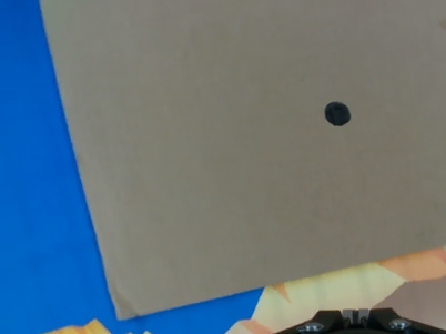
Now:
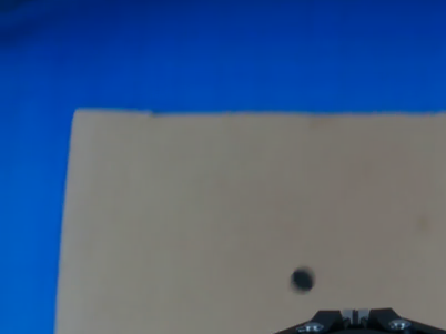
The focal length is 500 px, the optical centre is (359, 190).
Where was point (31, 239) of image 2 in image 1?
[38, 143]
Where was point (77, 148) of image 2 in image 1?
[57, 34]
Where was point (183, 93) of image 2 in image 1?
out of view
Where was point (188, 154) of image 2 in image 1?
[177, 11]
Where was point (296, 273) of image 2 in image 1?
[329, 108]
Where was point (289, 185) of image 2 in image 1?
[295, 19]
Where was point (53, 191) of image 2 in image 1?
[46, 87]
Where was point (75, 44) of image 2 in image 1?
out of view
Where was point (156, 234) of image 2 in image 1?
[170, 105]
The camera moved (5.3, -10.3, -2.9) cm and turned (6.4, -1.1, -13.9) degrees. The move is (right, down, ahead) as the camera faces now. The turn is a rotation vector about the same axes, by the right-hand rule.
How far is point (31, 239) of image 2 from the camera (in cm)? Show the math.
In image 1: (38, 143)
Lens distortion: small
Without the rotation = (38, 143) rotated by (-6.4, 1.1, 13.9) degrees = (69, 126)
Parallax in y = 126 - 239 = -113 px
Pixels from centre = 126 - 190 = -64 px
Depth = (focal length * move down - pixels from centre * move ahead) / parallax = (500 * (-10.3) - (-64) * (-2.9)) / (-113) = (-5150 - 185.6) / (-113) = -5335.6 / (-113) = 47.2 cm
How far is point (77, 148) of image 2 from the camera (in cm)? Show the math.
In image 1: (57, 34)
Lens distortion: small
Without the rotation = (57, 34) rotated by (-6.4, 1.1, 13.9) degrees = (118, 31)
Parallax in y = 31 - 148 = -117 px
Pixels from centre = 31 - 190 = -159 px
Depth = (focal length * move down - pixels from centre * move ahead) / parallax = (500 * (-10.3) - (-159) * (-2.9)) / (-117) = (-5150 - 461.1) / (-117) = -5611.1 / (-117) = 48.0 cm
